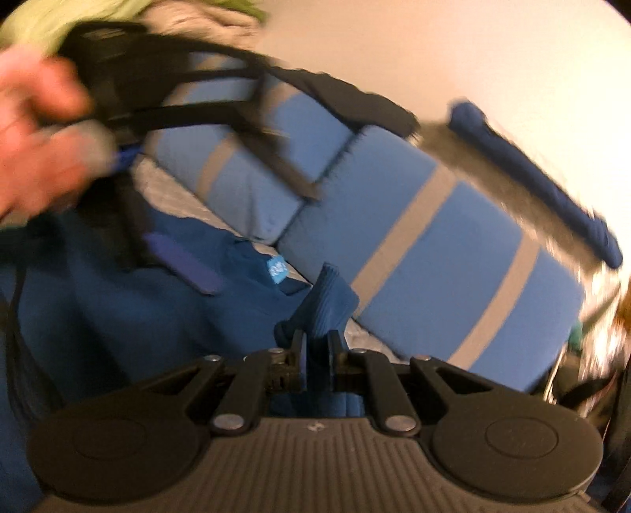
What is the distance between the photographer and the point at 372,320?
0.488 meters

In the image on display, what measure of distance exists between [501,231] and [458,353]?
8.81 inches

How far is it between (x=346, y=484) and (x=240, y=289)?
37.5 centimetres

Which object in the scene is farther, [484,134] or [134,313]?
[484,134]

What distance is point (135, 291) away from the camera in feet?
0.919

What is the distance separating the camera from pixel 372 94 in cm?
60.9

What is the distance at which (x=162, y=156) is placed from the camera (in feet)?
1.872

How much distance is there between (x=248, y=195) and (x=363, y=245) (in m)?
0.229

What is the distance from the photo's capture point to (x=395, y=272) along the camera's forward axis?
1.544 feet

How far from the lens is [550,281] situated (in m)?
0.405

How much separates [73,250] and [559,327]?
2.446ft

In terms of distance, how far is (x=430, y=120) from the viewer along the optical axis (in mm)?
701

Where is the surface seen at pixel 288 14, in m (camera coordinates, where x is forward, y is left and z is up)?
(0.766, 0.092, 0.910)

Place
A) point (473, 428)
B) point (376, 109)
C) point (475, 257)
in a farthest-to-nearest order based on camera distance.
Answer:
point (376, 109)
point (475, 257)
point (473, 428)

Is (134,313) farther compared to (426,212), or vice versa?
(426,212)

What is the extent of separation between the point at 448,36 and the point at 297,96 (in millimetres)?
550

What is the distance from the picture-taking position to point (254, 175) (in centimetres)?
52.4

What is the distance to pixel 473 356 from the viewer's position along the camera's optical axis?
0.433 metres

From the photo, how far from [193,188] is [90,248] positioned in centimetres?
33.9

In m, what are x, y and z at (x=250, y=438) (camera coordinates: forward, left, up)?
(0.051, 0.013, -0.034)

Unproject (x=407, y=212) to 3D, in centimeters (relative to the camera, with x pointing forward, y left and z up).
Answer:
(47.0, -15.7, 9.1)

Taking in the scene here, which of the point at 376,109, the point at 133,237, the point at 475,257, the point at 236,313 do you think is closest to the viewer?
the point at 133,237

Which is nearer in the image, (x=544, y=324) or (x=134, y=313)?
(x=134, y=313)
